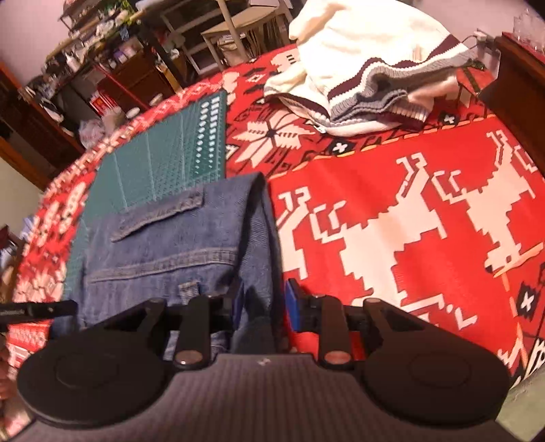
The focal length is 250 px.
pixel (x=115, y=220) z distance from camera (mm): 260
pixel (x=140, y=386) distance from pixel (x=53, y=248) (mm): 513
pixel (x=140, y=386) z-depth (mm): 41
